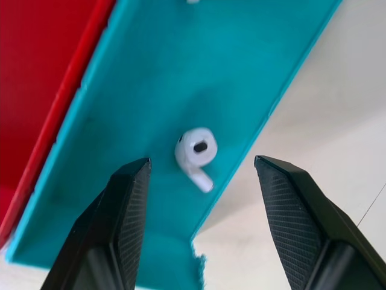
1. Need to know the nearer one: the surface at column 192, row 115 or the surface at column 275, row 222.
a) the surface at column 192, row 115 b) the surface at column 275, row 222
b) the surface at column 275, row 222
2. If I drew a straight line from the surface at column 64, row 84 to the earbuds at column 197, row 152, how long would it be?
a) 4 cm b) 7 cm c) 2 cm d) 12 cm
b) 7 cm
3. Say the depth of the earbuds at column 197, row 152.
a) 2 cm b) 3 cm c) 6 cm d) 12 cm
d) 12 cm
